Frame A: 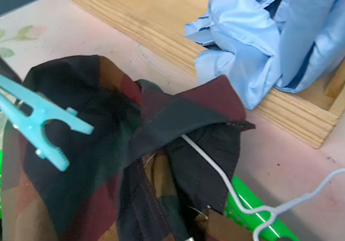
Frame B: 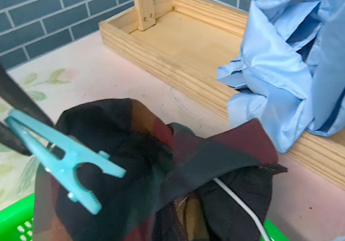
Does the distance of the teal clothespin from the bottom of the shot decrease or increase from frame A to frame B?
decrease
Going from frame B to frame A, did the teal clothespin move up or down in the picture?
up
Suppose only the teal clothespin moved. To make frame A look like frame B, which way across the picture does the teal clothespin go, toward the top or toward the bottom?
toward the bottom
